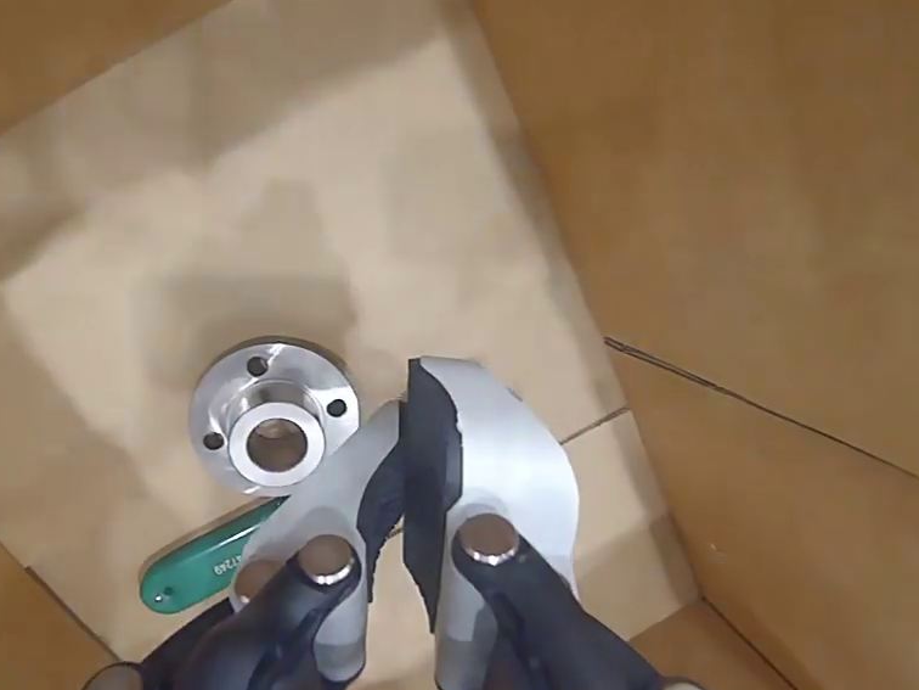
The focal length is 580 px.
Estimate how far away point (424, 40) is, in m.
0.172
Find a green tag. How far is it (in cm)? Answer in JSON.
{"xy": [206, 562], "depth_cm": 20.7}
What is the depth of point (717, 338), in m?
0.147
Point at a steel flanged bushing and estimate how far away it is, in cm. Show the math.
Location: (275, 407)
Edges: (210, 469), (327, 355)
Apparent span = sqrt((327 - 210)**2 + (469 - 355)**2) = 163 px
Physical span ~ 5.5 cm
Distance = focal length * physical span / apparent span = 580 * 5.5 / 163 = 19.6 cm
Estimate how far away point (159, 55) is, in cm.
16.0
